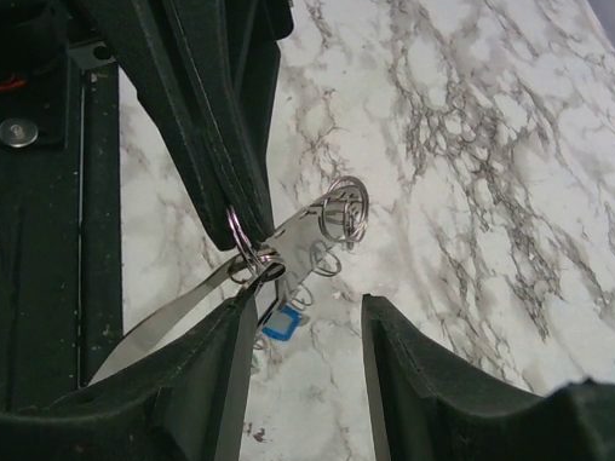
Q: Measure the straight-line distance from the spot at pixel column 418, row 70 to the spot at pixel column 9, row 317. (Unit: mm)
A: 493mm
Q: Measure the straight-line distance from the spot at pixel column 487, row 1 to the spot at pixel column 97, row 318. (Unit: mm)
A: 662mm
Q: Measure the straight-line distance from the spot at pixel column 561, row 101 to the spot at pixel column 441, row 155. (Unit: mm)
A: 233mm
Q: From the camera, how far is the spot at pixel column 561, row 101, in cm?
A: 62.3cm
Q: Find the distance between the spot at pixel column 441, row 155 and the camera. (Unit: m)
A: 0.523m
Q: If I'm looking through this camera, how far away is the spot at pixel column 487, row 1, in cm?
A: 68.4cm
